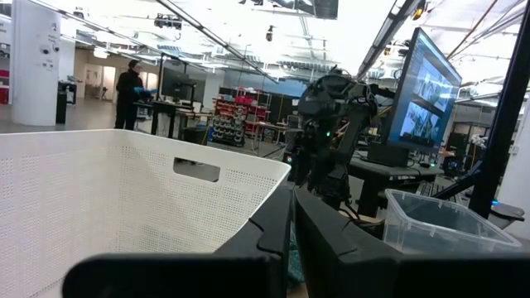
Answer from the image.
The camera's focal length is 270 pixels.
Q: Estimate the straight-line distance from the gripper tips to the white perforated basket seen at (96,198).
A: 39 cm
B: 21 cm
A: A
